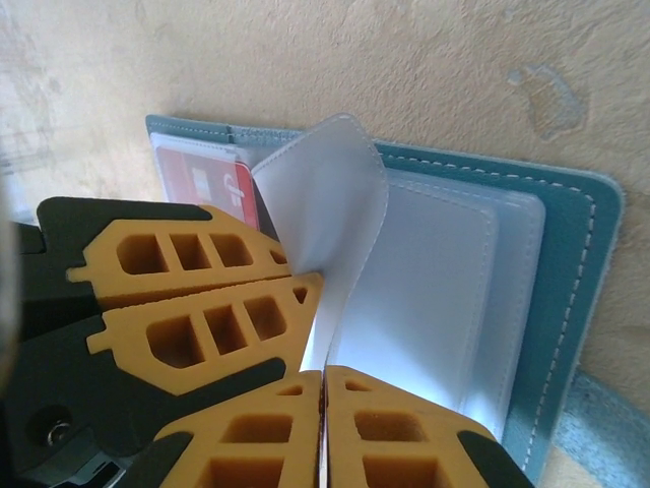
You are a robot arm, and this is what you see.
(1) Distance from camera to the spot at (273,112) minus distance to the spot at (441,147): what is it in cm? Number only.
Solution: 3.2
